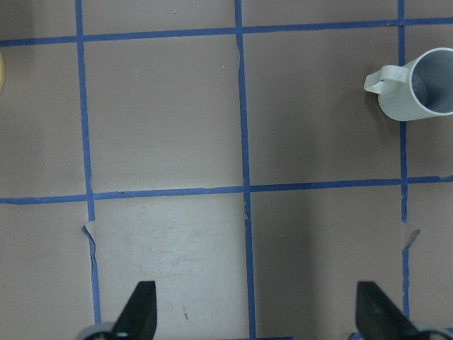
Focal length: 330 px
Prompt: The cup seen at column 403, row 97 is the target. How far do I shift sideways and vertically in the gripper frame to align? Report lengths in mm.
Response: Move 210mm to the right and 122mm up.

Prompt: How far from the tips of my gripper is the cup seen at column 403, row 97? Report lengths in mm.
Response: About 369mm from the cup seen at column 403, row 97.

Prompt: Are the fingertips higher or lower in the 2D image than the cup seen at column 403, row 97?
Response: The fingertips are lower in the 2D image.

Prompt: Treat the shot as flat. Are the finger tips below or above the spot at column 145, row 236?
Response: The finger tips appear below the spot at column 145, row 236 in the shot.

